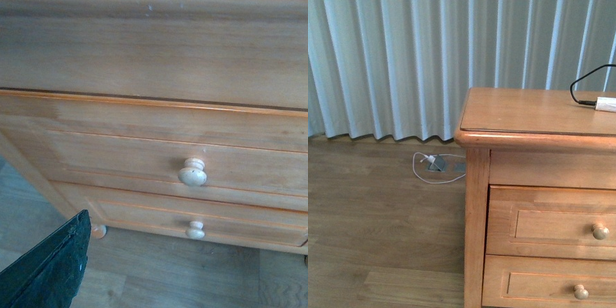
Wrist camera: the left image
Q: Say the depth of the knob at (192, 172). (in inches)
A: 9.0 in.
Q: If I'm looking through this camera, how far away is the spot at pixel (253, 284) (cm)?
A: 48.2 cm from the camera.
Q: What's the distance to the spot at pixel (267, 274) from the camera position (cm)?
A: The spot at pixel (267, 274) sits about 48.7 cm away.
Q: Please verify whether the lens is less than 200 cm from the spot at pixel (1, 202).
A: Yes.
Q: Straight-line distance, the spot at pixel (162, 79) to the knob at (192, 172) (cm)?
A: Roughly 8.6 cm.
